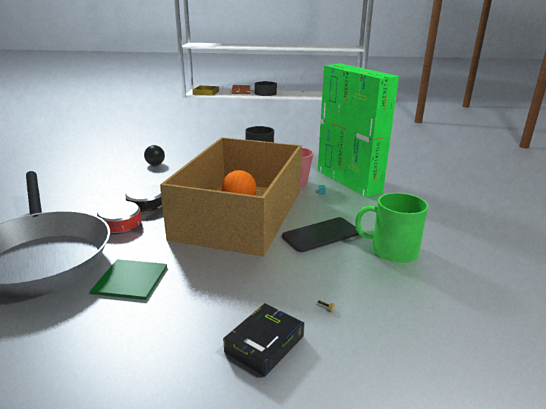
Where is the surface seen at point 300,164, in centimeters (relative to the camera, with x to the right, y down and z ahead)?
(6.5, -9.4, 102.9)

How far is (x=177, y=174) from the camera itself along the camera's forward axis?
0.850 m

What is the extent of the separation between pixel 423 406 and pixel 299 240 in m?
0.386

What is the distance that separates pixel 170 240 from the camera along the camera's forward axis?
849 mm

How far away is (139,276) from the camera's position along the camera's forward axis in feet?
2.408

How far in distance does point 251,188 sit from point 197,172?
12.1cm

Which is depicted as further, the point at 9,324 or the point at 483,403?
the point at 9,324

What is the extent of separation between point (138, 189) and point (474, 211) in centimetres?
76.0

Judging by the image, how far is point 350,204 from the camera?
1007 mm

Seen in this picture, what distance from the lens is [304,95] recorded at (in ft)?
6.629

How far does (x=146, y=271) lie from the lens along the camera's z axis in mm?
747

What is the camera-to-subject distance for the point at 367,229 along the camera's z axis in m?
0.901

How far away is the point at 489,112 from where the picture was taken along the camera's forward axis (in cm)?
178.6

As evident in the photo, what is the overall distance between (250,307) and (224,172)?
0.489m

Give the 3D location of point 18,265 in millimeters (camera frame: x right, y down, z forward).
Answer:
(-447, 107, 763)

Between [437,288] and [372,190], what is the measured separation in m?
0.362

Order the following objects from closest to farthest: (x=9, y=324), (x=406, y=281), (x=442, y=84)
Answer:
(x=9, y=324) < (x=406, y=281) < (x=442, y=84)

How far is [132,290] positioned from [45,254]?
21.8 centimetres

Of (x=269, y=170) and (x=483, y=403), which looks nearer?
(x=483, y=403)

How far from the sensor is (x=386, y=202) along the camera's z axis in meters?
0.827

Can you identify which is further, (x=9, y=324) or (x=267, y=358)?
(x=9, y=324)

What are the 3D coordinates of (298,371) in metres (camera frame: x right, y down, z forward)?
(0.033, 0.217, 0.563)

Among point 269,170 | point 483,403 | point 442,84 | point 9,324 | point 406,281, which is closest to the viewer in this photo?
point 483,403
